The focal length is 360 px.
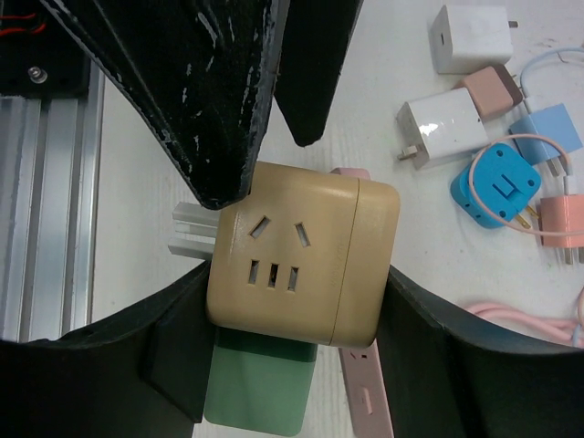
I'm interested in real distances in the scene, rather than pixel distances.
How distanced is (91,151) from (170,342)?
0.868 ft

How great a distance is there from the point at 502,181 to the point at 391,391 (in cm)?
24.7

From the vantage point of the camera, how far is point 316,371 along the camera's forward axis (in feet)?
0.892

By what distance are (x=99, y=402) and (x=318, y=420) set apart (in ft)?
0.789

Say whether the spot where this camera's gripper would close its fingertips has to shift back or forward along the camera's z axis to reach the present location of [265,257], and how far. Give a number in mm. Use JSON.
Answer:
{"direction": "back", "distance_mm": 39}

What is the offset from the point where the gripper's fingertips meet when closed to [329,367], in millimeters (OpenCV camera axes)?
(25, 91, 124)

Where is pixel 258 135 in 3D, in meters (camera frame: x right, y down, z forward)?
(-0.009, -0.019, 0.078)

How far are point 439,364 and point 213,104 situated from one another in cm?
7.2

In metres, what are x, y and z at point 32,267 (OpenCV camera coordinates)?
(-0.205, 0.033, 0.272)

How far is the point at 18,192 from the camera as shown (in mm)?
281

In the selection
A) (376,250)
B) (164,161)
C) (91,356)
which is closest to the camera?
(91,356)

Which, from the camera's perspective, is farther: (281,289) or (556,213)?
(556,213)

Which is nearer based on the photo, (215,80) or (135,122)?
(215,80)

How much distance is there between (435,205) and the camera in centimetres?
30.5

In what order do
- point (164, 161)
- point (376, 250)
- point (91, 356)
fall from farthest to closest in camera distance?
point (164, 161) > point (376, 250) > point (91, 356)

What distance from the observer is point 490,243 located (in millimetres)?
302

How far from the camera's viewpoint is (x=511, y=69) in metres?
0.338

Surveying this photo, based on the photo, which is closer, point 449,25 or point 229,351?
point 229,351

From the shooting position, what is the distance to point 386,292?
118 millimetres

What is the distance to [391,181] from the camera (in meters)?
0.307

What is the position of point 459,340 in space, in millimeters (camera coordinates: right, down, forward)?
(30, 22, 66)

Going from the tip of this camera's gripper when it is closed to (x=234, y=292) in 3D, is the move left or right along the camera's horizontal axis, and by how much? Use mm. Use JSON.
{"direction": "left", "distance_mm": 19}

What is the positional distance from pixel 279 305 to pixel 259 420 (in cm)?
5.1

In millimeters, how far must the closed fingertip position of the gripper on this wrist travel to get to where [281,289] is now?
39

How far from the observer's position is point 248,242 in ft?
0.364

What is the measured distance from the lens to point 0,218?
27.4 cm

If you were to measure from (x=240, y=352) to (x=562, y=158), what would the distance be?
1.015 feet
